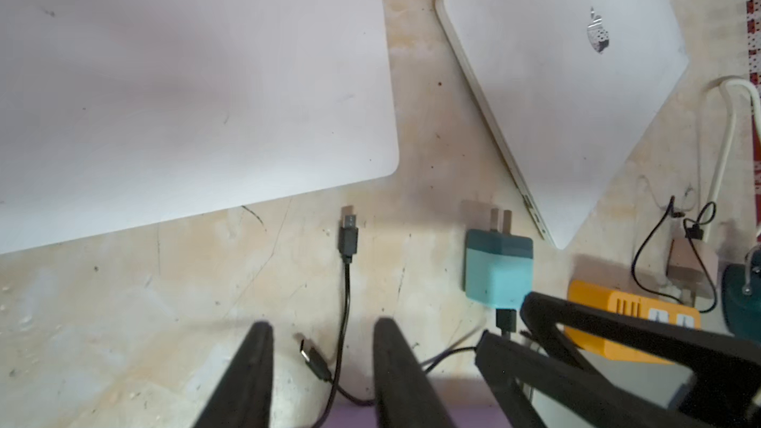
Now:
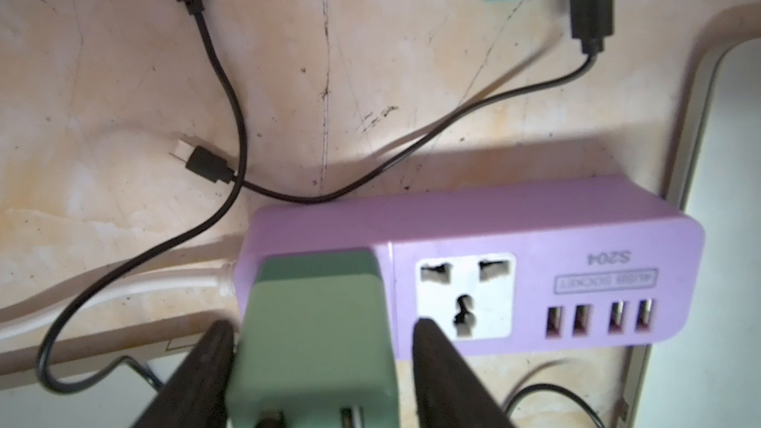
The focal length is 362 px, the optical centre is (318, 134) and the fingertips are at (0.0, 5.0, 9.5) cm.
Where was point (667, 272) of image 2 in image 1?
out of view
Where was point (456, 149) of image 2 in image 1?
[439, 377]
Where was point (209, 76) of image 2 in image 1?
[334, 300]
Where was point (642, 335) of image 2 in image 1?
out of view
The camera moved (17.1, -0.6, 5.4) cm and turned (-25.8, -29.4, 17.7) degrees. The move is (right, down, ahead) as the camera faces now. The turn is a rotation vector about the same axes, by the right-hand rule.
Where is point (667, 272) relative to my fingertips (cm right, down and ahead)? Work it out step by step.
Same point in image 1: out of view, so can't triangulate
Estimated depth ≈ 12.1 cm
Right of the camera ≈ 11.7 cm
Down from the camera ≈ 4.3 cm
Offset = (right, down, depth) − fingertips = (11.7, 4.3, 12.1) − (0.0, 5.0, 9.5) = (11.7, -0.7, 2.6) cm
Would the fingertips close on that exact spot? no
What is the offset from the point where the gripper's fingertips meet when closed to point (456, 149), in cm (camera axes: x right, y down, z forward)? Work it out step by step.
Same point in image 1: (439, 377)
Lens distortion: small
Without the rotation = (439, 377) rotated by (25.8, 29.4, -17.7) degrees = (731, 149)
Parallax in x = 731 − 456 = 275 px
Pixels from centre = 731 − 318 = 413 px
Depth = (focal length × move right − pixels from centre × move ahead) / parallax = (362 × 17.1 − 413 × 5.4) / 275 = (6190.2 − 2230.2) / 275 = 3960 / 275 = 14.4 cm
Right of the camera = (x − centre x) × depth / focal length = (456 − 318) × 14.4 / 362 = 5.5 cm
Down from the camera = (y − centre y) × depth / focal length = (149 − 134) × 14.4 / 362 = 0.6 cm
Offset = (right, down, depth) − fingertips = (5.5, 0.6, 14.4) − (0.0, 5.0, 9.5) = (5.5, -4.4, 4.9) cm
Would the fingertips close on that exact spot? no
